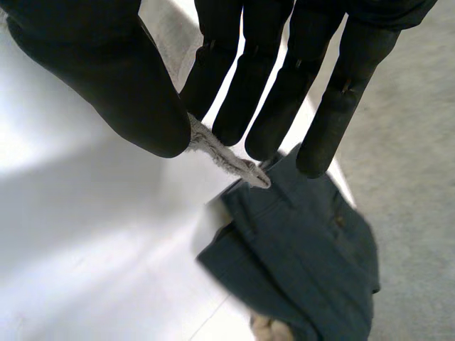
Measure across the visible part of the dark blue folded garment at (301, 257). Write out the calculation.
Real size ≈ 22.0 cm
Opposite edges: (231, 187), (371, 326)
Apparent size = √((371 − 231)² + (326 − 187)²) = 197 px
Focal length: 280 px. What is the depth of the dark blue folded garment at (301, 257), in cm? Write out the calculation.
Distance = focal length × real size ÷ apparent size = 280 × 22.0 ÷ 197 = 31.3 cm
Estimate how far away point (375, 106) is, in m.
0.628
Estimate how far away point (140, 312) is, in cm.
27.6
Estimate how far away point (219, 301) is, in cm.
33.4
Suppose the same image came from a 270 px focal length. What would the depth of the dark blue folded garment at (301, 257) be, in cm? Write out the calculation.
Distance = focal length × real size ÷ apparent size = 270 × 22.0 ÷ 197 = 30.2 cm
